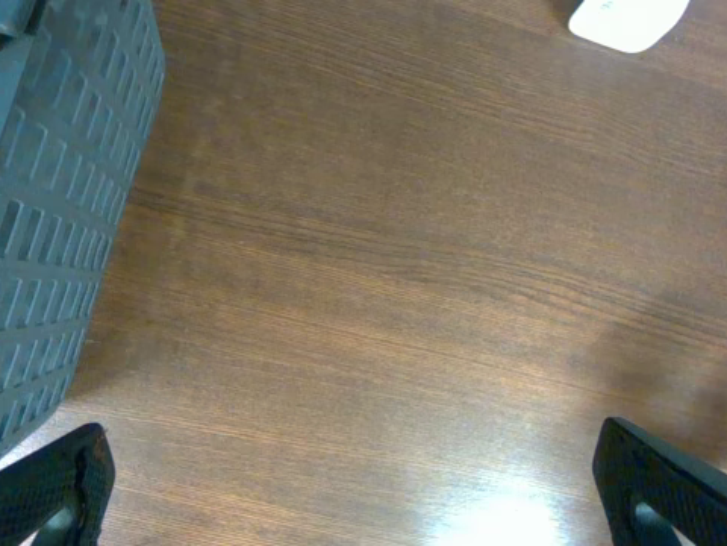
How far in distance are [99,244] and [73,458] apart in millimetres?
344

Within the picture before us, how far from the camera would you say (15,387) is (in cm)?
29.6

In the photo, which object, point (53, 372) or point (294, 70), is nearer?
point (53, 372)

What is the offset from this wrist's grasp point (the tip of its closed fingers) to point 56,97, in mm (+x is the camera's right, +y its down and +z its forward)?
(-150, -120, 144)

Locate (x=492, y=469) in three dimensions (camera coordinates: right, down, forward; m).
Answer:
(0.123, 0.186, 0.465)

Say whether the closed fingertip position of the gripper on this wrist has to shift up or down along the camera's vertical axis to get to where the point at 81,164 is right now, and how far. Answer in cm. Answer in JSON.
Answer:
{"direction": "up", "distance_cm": 10.0}

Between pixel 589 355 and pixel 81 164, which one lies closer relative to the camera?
pixel 81 164

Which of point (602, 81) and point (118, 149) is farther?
point (602, 81)

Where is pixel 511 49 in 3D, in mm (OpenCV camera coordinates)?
(150, -227, 499)

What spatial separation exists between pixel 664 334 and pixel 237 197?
44.5 centimetres

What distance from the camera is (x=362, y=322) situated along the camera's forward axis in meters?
0.457

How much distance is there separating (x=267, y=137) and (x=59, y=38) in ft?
0.776

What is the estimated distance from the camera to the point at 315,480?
0.441 m

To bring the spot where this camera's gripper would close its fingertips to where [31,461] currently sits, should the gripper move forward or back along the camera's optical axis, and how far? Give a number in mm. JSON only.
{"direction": "back", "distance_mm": 20}

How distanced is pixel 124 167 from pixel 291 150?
14.5 centimetres

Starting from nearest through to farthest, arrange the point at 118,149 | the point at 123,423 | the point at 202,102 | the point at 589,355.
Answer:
1. the point at 118,149
2. the point at 123,423
3. the point at 202,102
4. the point at 589,355

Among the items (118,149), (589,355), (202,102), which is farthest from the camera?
(589,355)

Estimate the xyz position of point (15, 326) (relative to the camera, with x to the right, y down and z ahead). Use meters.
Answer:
(-0.195, 0.030, 0.272)

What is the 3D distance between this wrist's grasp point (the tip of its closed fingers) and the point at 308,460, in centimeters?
37.5

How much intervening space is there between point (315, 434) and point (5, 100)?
34.5 centimetres

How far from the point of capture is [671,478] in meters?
0.074

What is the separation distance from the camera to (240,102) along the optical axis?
45.6 centimetres

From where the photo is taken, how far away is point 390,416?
0.455 meters

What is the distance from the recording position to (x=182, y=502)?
1.391 feet

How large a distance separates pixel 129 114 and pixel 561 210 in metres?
0.398

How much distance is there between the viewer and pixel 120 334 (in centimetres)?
42.6

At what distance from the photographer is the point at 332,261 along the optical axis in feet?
1.500
